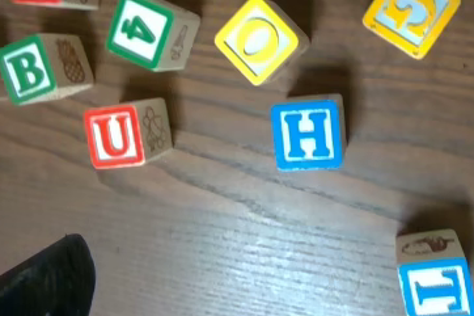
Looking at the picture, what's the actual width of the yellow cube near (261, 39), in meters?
0.033 meters
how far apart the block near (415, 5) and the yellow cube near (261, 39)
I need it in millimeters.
68 millimeters
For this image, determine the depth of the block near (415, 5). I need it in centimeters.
17.5 centimeters
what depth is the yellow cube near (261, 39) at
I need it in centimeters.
19.0 centimeters
